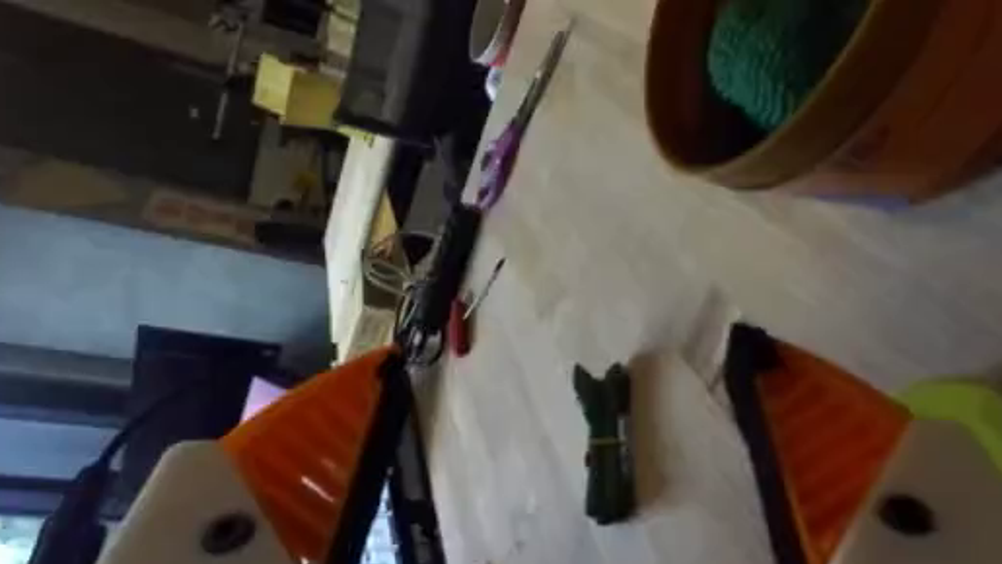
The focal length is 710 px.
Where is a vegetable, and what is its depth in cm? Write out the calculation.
Position in the image: (608, 442)
Opposite edges: (602, 378), (609, 524)
Size in the image = √((609 − 602)² + (524 − 378)²) = 146 px
Actual size ≈ 9.3 cm
Depth = focal length × actual size ÷ size in the image = 710 × 9.3 ÷ 146 = 45.2 cm
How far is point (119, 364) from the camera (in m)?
3.615
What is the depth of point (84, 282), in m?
3.361
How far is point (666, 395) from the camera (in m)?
0.427
